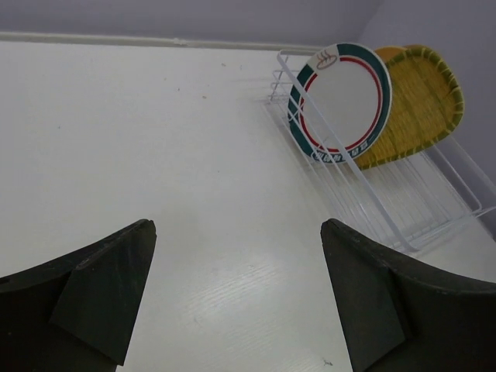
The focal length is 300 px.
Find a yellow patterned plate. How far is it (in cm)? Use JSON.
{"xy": [428, 97], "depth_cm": 50.0}
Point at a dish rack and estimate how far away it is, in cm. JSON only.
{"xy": [405, 203], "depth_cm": 61.3}
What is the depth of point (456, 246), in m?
0.60
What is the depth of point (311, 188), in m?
0.54
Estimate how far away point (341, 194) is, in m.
0.56
